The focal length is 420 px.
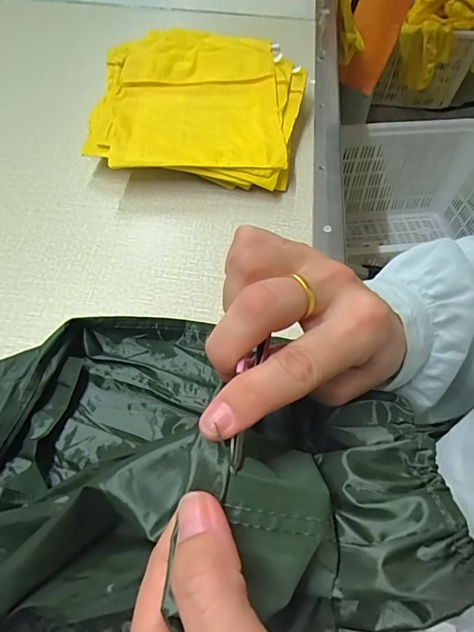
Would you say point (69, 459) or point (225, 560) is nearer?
point (225, 560)

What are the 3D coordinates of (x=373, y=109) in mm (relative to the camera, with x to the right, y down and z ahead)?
(795, -1208, 2466)

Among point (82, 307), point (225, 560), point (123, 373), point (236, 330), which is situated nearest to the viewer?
point (225, 560)

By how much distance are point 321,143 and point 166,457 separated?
66.6 centimetres

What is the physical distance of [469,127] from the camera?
1622 mm

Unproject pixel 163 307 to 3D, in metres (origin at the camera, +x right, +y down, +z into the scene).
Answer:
(-0.094, -0.011, 0.536)

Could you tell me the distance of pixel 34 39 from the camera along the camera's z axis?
90.0 cm

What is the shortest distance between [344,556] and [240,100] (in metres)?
0.735

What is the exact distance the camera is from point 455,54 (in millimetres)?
2296

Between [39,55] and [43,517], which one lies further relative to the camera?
[39,55]

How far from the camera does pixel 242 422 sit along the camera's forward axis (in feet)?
0.479

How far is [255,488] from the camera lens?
0.146m

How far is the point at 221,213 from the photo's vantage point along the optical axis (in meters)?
0.630

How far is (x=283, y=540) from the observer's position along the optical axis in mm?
142

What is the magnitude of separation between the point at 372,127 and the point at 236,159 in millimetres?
1169

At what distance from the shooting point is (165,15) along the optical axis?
0.998 metres

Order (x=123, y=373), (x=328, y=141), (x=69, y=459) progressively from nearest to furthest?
(x=69, y=459) → (x=123, y=373) → (x=328, y=141)

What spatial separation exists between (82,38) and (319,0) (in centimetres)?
56.9

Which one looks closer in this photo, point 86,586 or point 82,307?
point 86,586

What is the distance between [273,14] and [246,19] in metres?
0.065

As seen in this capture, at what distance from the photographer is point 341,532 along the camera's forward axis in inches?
6.13

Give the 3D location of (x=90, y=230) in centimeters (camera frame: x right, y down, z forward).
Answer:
(-21.0, -12.3, 60.6)

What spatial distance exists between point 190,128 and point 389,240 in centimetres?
133.8
